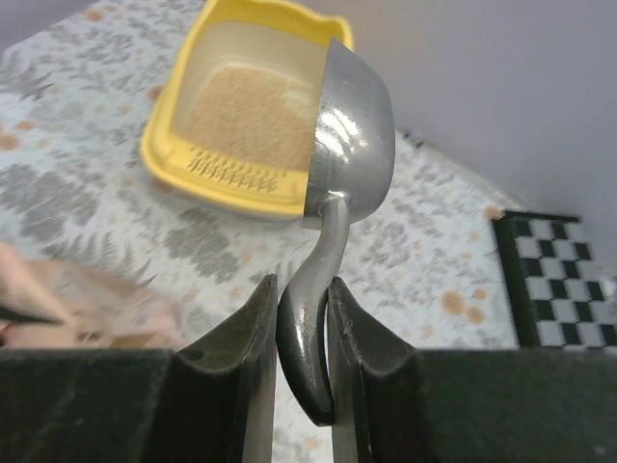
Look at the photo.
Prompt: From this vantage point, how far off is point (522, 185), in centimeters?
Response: It's about 70.4 cm away.

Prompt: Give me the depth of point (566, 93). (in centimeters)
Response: About 54.7 cm.

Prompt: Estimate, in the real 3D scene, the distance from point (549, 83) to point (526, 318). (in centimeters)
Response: It's about 35.6 cm.

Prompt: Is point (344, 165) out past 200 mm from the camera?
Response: no

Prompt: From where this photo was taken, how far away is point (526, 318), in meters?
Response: Close to 0.589 m.

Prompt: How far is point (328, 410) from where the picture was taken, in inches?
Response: Around 2.1 in.

